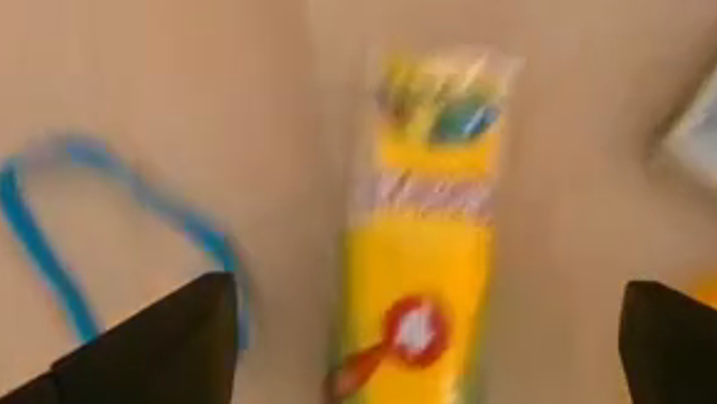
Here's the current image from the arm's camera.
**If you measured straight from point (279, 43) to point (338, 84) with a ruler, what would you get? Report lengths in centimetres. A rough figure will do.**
2

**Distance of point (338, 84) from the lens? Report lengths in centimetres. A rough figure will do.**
19

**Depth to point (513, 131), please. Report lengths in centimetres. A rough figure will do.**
18

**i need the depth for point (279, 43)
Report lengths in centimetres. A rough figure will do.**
19

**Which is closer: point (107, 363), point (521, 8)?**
point (107, 363)

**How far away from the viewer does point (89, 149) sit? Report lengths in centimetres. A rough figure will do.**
19

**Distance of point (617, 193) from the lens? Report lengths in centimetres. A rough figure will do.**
18

